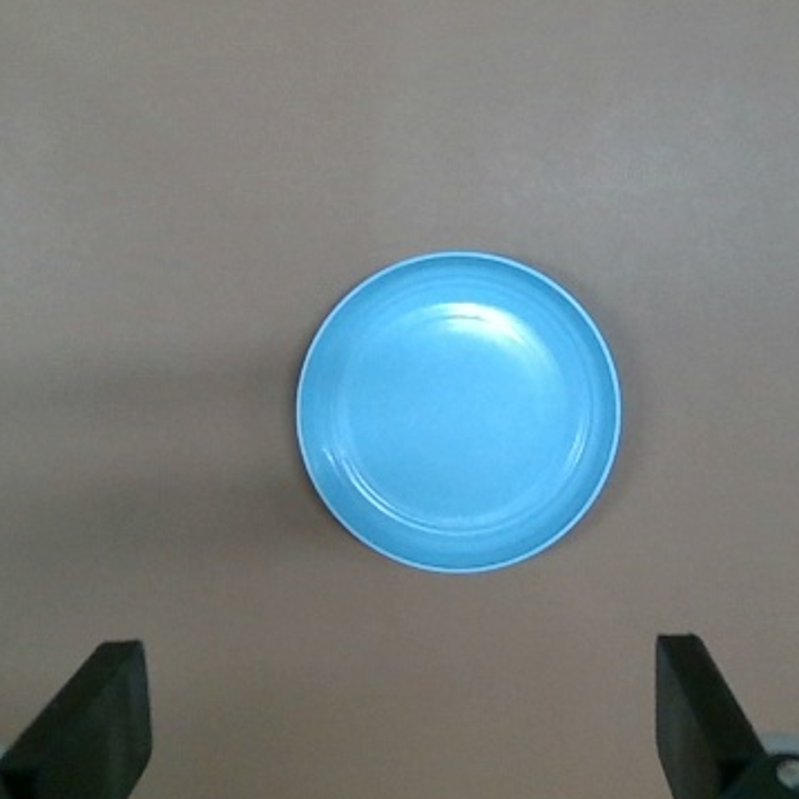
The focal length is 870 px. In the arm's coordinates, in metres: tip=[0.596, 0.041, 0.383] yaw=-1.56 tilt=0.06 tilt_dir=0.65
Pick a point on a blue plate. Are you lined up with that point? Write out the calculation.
Blue plate: at (458, 411)
Going straight down, the gripper lands at: (462, 389)
Offset right in the image: about -0.002 m
Offset up in the image: about -0.014 m
Image right, in the arm's axes = (cos(yaw), sin(yaw)) = (cos(-1.56), sin(-1.56)) = (0.011, -1.000)
Image up, in the arm's axes = (-sin(yaw), cos(yaw)) = (1.000, 0.011)
Move = offset right * image right + offset up * image up = -0.002 * (0.011, -1.000) + (-0.014) * (1.000, 0.011) = (-0.014, 0.002) m
New position = tip + move = (0.596, 0.041) + (-0.014, 0.002) = (0.582, 0.043) m
Distance to move = sqrt((-0.014)^2 + 0.002^2) = 0.014 m
Lined up (within 0.02 m)? 0.014 < 0.02, so yes
